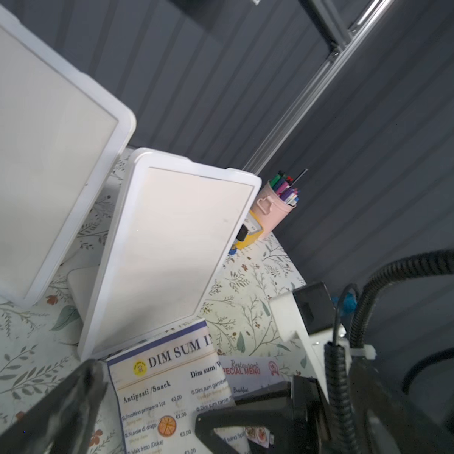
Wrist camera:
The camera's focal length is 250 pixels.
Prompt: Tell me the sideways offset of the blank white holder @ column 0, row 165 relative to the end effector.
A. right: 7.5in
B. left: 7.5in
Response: B. left: 7.5in

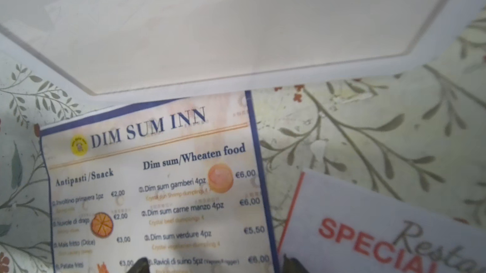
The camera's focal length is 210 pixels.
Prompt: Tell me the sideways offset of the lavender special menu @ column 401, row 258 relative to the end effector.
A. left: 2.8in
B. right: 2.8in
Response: B. right: 2.8in

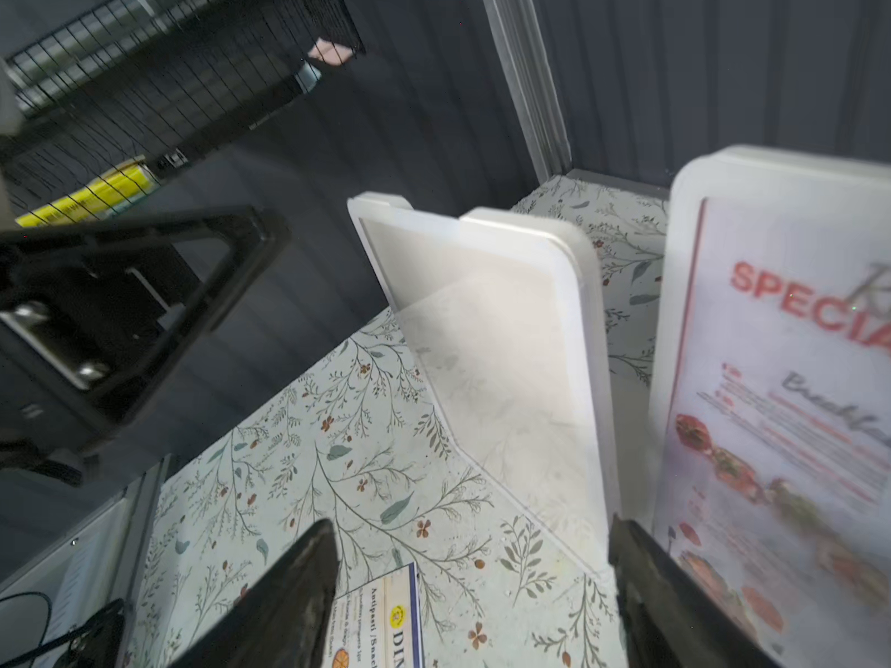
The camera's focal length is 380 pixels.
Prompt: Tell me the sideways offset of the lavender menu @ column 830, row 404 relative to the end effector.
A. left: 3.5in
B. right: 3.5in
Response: B. right: 3.5in

